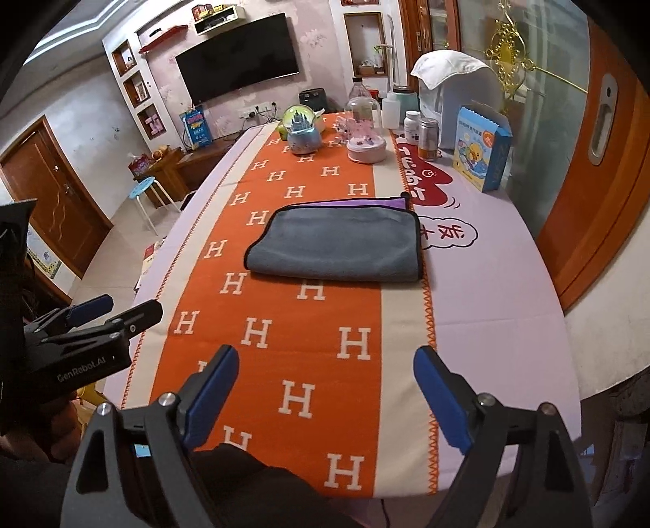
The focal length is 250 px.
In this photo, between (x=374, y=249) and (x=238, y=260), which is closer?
(x=374, y=249)

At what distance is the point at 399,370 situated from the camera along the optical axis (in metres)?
0.30

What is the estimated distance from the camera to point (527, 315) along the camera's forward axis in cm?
29.7

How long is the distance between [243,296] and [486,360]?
15.47 inches

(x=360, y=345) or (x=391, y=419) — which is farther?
(x=360, y=345)

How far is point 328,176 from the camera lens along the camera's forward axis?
58.1 cm

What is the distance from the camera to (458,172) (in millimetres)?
527

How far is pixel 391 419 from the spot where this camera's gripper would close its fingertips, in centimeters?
20.5

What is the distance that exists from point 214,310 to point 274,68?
2.19 m

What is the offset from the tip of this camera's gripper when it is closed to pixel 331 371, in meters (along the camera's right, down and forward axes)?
(0.006, 0.085, 0.183)

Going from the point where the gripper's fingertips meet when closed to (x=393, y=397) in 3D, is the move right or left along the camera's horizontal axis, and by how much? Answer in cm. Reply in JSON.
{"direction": "right", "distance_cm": 8.2}

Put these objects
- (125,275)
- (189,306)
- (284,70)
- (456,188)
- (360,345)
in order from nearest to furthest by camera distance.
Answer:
(360,345) < (189,306) < (456,188) < (284,70) < (125,275)

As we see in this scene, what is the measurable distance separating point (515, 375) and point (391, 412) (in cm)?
18.7

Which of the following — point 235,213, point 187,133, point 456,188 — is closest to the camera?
point 456,188

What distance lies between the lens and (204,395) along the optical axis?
0.08 meters

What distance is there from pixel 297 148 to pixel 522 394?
77.1 centimetres

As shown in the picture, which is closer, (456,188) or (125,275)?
(456,188)

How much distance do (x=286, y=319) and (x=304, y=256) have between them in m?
0.11

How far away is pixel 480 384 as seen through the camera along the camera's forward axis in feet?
0.86

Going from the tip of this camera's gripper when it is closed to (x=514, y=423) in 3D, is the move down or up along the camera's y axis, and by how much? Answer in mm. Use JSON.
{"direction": "down", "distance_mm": 17}

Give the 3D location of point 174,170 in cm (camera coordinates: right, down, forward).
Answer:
(-155.6, -111.6, 203.4)

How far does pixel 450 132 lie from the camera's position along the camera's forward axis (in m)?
0.53

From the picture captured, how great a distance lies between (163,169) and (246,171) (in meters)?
1.97

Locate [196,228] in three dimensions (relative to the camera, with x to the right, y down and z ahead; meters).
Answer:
(-0.329, -0.129, 0.560)

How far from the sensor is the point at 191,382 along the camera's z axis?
8.3 centimetres

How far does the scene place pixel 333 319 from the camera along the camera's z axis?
356 millimetres

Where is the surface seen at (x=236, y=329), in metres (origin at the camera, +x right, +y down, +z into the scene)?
(-0.143, 0.079, 0.372)
